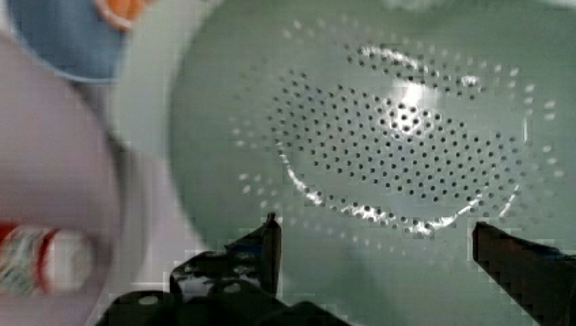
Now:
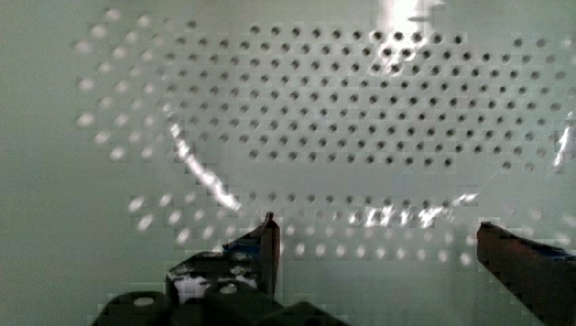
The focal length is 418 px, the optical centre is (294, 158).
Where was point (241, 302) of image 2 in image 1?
on the gripper
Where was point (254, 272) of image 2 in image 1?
on the gripper
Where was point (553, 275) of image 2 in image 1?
on the gripper
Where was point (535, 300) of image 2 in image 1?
on the gripper
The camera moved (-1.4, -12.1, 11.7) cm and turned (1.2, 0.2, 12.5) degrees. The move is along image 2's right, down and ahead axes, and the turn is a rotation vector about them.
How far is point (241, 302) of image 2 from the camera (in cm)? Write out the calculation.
In image 1: it moves with the camera, so can't triangulate
Depth by eye ≈ 9.7 cm
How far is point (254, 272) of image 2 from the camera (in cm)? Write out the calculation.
In image 1: it moves with the camera, so can't triangulate
Depth by eye ≈ 11.4 cm
